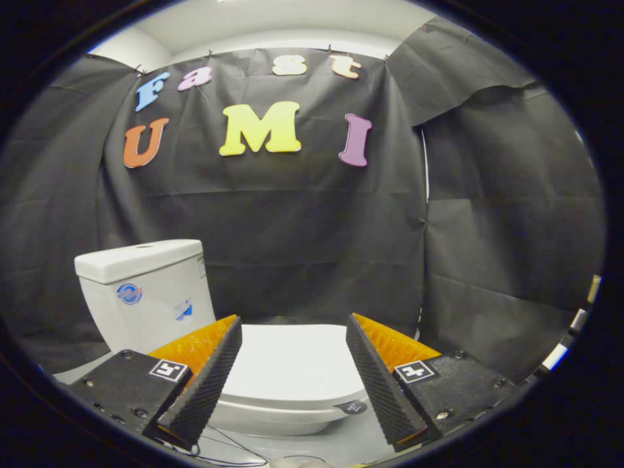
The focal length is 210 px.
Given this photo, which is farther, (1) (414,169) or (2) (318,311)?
(2) (318,311)

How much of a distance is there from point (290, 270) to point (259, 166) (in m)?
0.61

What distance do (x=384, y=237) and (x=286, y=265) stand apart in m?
0.53

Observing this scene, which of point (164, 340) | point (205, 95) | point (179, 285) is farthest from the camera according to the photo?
point (205, 95)

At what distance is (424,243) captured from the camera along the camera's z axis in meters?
0.93

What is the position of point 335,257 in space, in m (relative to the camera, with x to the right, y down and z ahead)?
(0.124, 0.141, 1.081)

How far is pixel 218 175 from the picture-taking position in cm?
89.6

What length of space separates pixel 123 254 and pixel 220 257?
73.5 centimetres

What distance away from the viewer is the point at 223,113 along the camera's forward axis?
2.703 ft

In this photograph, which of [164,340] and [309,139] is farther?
[309,139]

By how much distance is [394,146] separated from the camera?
0.90 m

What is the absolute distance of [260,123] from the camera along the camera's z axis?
855 mm

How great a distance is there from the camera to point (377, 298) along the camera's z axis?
3.623 feet

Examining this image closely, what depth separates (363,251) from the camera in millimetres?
1085

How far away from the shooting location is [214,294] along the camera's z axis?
103.0cm

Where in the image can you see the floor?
[332, 445]

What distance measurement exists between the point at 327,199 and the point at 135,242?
1087mm

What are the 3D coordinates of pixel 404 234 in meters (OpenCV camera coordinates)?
(0.467, 0.004, 0.982)
